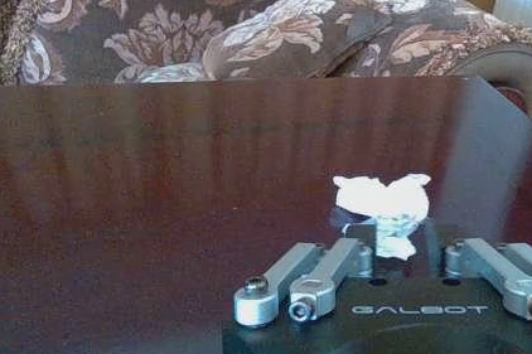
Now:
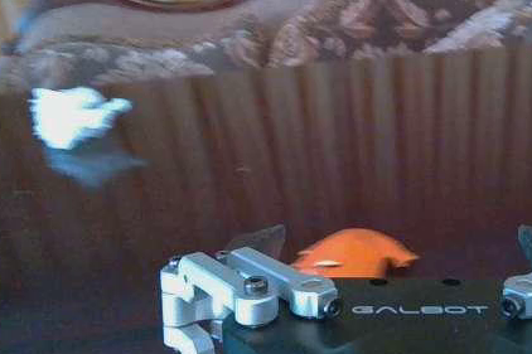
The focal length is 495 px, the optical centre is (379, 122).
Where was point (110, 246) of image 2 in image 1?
out of view
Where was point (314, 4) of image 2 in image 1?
out of view
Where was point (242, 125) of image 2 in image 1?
out of view
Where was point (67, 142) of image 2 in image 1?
out of view
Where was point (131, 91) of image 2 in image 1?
out of view
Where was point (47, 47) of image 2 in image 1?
out of view
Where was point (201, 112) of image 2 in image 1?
out of view
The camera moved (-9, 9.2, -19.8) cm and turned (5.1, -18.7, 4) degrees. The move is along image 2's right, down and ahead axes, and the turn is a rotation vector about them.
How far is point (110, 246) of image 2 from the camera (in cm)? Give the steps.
Same point in image 1: out of view, so can't triangulate
Depth ≈ 27.4 cm
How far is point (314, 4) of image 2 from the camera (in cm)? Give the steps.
Same point in image 1: out of view, so can't triangulate
Depth ≈ 148.3 cm
